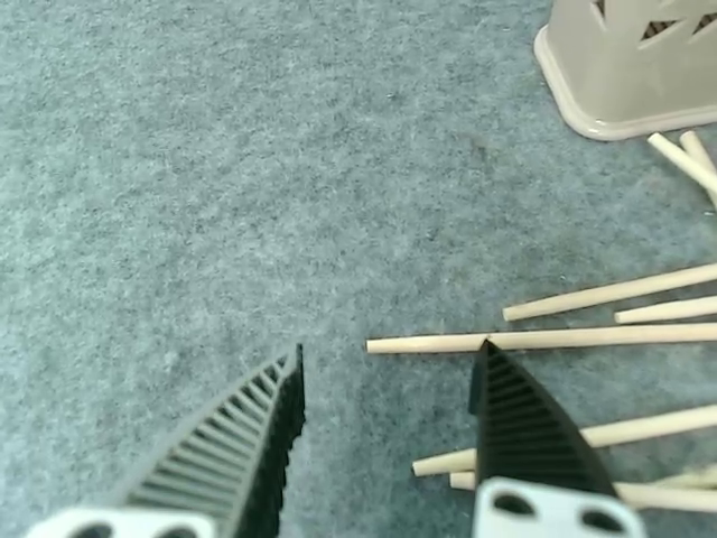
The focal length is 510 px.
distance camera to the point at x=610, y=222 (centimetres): 16.7
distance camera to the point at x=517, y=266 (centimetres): 16.3
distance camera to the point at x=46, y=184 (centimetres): 18.3
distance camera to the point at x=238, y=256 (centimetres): 17.0
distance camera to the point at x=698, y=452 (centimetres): 14.2
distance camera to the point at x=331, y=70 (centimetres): 19.7
